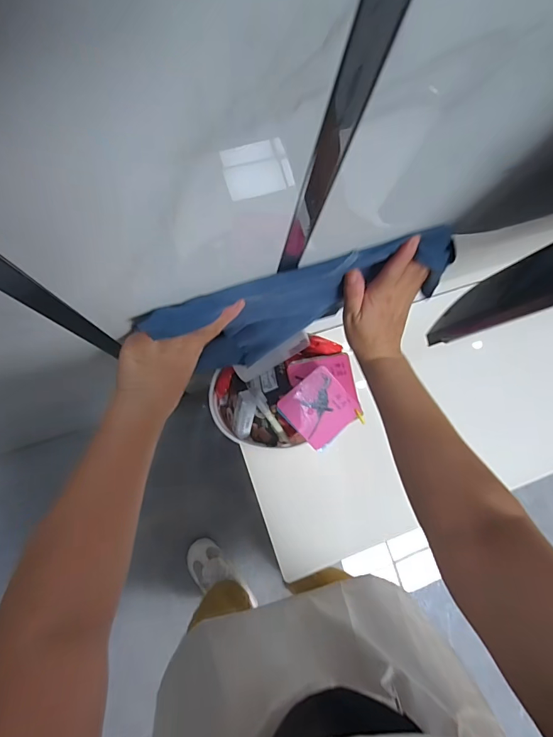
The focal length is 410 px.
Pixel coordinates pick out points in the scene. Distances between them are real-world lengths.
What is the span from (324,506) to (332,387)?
257 mm

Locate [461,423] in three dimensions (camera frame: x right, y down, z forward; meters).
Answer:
(0.955, 0.284, 2.090)

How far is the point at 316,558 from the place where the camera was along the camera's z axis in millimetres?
702

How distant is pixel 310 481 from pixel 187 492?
0.57 metres

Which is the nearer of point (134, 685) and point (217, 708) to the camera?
point (217, 708)

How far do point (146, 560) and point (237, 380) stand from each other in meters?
0.76

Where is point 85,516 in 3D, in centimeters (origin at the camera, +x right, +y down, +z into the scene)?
(-14.0, 10.9, 29.7)

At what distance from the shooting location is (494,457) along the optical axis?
2.15 m

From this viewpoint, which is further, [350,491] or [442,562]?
[350,491]

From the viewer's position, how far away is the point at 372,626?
0.62 m

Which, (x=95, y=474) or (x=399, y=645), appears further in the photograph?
(x=399, y=645)

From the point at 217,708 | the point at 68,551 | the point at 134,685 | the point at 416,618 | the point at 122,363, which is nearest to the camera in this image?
the point at 68,551

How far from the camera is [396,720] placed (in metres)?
0.43

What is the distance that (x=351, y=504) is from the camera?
2.325ft

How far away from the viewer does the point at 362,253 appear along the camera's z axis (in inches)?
14.55

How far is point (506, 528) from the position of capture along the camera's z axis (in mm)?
309

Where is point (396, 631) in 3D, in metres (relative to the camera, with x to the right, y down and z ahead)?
(0.182, 0.398, 0.613)

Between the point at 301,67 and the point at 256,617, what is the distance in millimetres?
735

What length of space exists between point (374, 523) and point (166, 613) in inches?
27.61

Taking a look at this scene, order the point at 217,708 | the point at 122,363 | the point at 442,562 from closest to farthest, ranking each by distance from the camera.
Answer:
the point at 442,562 < the point at 122,363 < the point at 217,708

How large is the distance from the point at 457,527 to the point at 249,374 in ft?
1.17

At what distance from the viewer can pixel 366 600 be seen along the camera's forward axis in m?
0.67

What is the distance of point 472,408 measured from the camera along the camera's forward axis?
2.02 metres
